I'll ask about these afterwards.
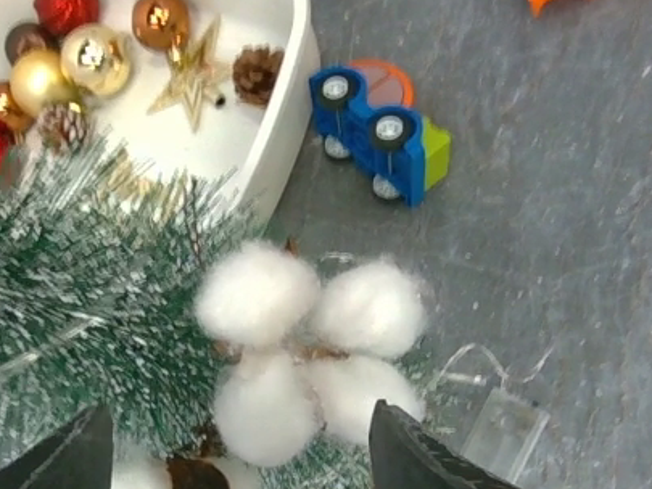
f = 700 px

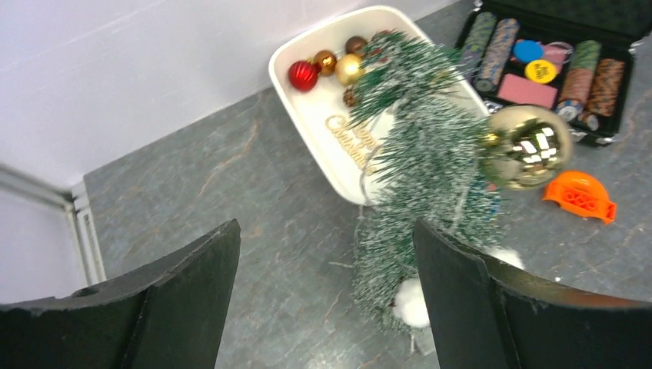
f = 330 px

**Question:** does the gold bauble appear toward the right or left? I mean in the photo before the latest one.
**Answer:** Left

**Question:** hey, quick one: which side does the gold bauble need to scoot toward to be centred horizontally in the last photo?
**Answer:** Left

